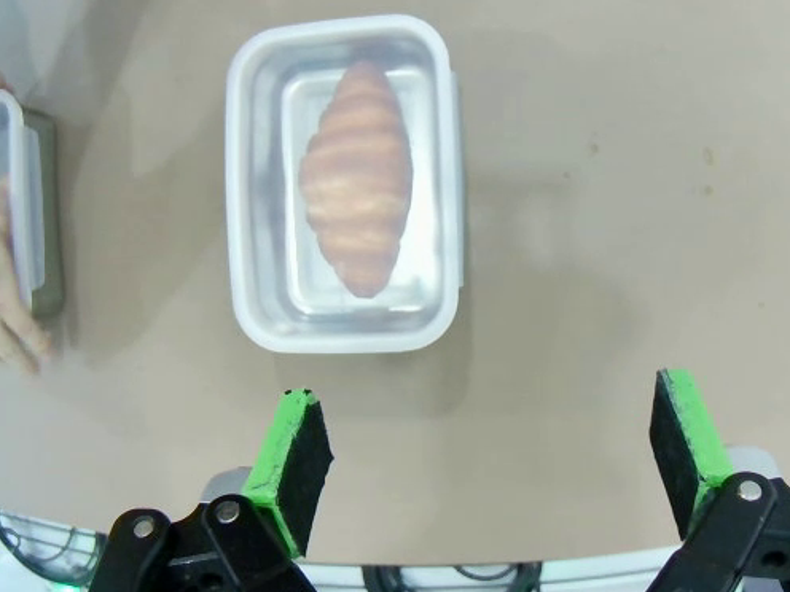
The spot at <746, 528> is 29.6 cm above the table.
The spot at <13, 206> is 5.7 cm above the table.
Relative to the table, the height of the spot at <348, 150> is 4.4 cm.
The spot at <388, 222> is 3.4 cm above the table.
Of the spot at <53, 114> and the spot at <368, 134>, the spot at <368, 134> is higher.
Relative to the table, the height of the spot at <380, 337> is 2.6 cm.
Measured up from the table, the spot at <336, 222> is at 4.0 cm.
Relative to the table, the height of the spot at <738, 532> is 29.6 cm.
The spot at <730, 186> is 0.0 cm above the table.
